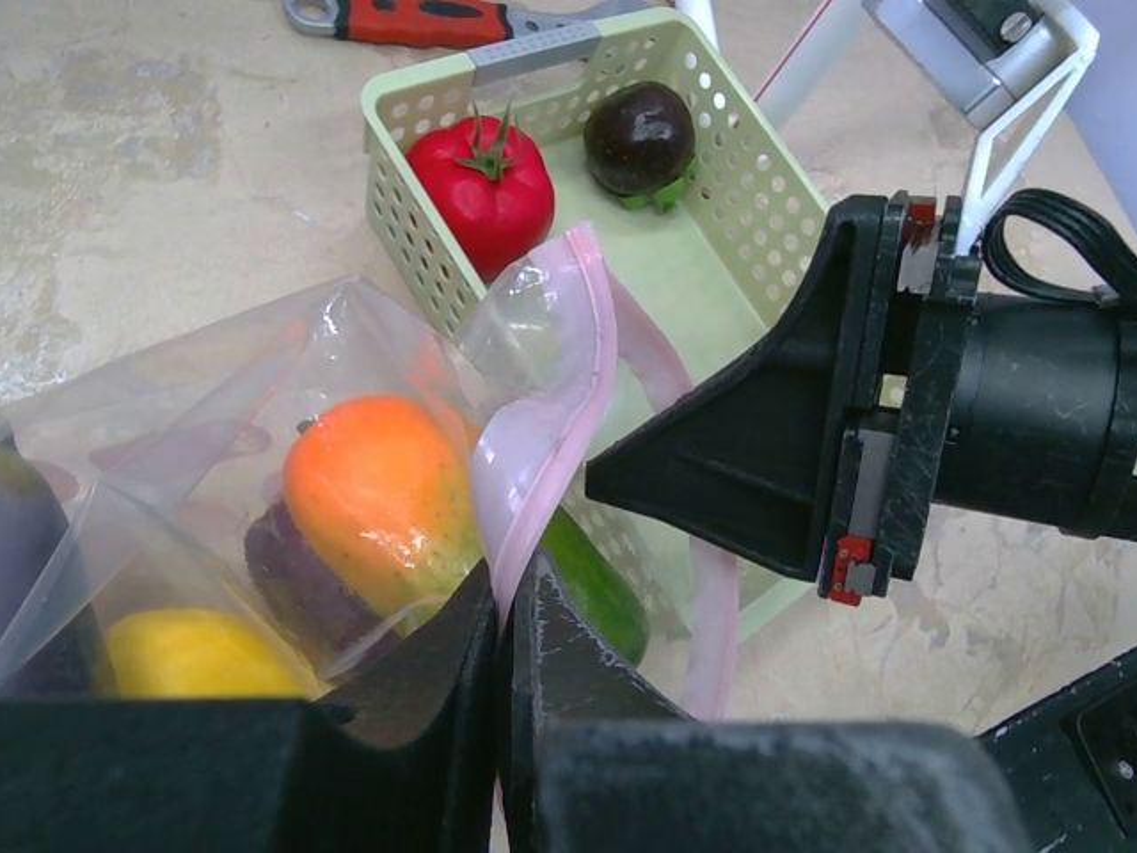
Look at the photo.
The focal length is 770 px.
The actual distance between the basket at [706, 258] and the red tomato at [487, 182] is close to 17.3 centimetres.
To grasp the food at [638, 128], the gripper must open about 6.2 centimetres.
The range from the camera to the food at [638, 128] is 42.3 centimetres.
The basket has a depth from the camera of 48.0 centimetres.
